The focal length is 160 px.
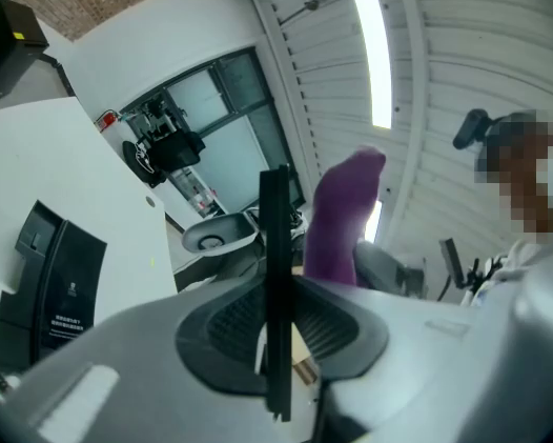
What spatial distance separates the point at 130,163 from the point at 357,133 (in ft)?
8.59

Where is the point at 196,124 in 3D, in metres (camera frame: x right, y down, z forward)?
(-1.166, -1.363, 1.858)

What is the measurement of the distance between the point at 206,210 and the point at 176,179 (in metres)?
0.74

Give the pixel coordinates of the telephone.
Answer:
[55, 278]

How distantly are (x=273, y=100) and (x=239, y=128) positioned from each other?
795 mm

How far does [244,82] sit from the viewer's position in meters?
1.86

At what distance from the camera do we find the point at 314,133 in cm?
243.0

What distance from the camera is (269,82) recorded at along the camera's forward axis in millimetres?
1949

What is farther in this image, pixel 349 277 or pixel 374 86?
pixel 374 86

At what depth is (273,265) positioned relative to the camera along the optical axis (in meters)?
0.10

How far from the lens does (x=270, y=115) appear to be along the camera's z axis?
238.2cm

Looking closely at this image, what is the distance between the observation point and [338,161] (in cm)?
245.5

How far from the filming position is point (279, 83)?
6.025ft

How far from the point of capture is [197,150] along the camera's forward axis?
1685 mm

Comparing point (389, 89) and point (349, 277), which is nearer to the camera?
point (349, 277)

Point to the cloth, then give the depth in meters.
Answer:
(341,221), 0.117 meters

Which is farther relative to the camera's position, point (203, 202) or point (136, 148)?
point (203, 202)

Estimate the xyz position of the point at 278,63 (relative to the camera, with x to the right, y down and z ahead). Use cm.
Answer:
(3.5, -222.8, 159.9)

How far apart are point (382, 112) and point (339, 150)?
126.7 centimetres
